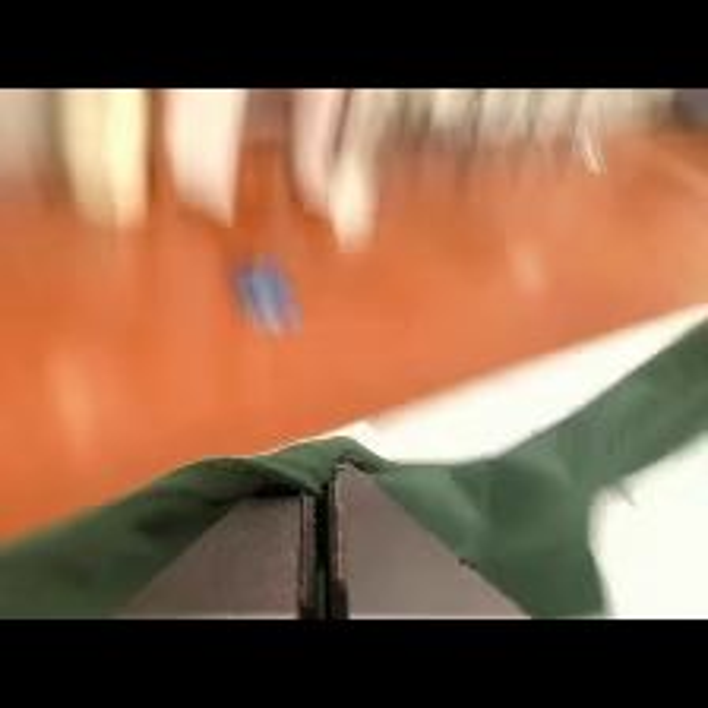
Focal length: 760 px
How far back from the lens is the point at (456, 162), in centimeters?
approximately 80.0 cm
